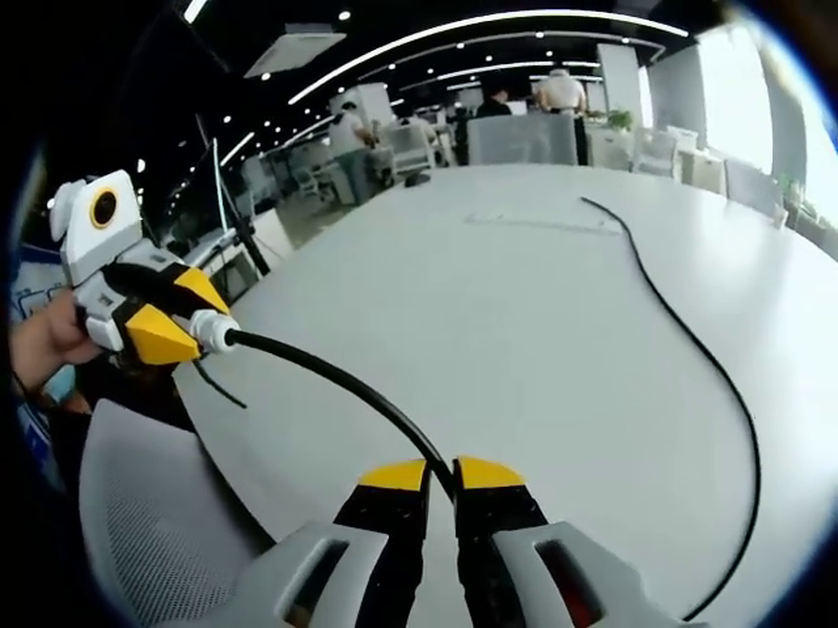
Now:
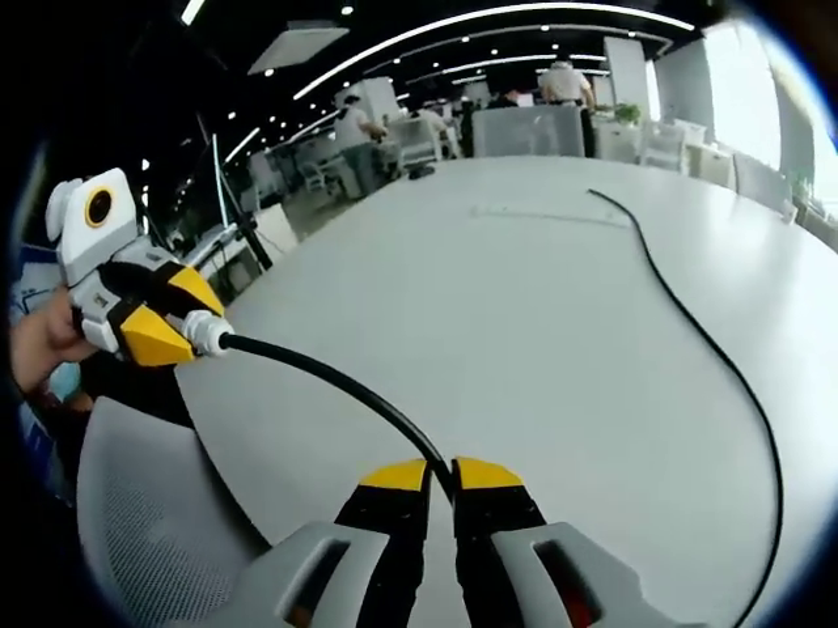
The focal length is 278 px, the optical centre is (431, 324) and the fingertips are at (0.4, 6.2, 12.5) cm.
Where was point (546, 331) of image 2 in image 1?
[542, 334]
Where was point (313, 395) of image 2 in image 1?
[320, 396]
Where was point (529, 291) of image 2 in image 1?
[525, 296]
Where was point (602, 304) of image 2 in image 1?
[595, 308]
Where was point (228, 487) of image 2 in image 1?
[231, 487]
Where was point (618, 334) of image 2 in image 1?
[611, 337]
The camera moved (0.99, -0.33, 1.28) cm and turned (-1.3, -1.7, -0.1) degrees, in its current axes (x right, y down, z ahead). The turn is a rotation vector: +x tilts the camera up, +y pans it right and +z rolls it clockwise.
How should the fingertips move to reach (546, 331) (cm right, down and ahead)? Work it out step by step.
In image 1: (542, 334)
Lens distortion: small
Without the rotation = (542, 334) rotated by (1.3, 1.7, 0.1) degrees = (552, 328)
Shift in x = 552 − 546 = 6 px, too small to triangulate
Depth ≈ 25.2 cm
Right of the camera ≈ 11.1 cm
Down from the camera ≈ 0.7 cm
Offset = (right, down, depth) − fingertips = (11.1, 0.7, 25.2) − (0.4, 6.2, 12.5) = (10.7, -5.5, 12.7) cm
If I closed now, would that point be between the fingertips? no
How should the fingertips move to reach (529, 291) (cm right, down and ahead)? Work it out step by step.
In image 1: (525, 296)
Lens distortion: small
Without the rotation = (525, 296) rotated by (1.3, 1.7, 0.1) degrees = (535, 289)
Shift in x = 535 − 529 = 6 px, too small to triangulate
Depth ≈ 30.3 cm
Right of the camera ≈ 11.3 cm
Down from the camera ≈ -3.9 cm
Offset = (right, down, depth) − fingertips = (11.3, -3.9, 30.3) − (0.4, 6.2, 12.5) = (10.9, -10.1, 17.8) cm
If I closed now, would that point be between the fingertips? no
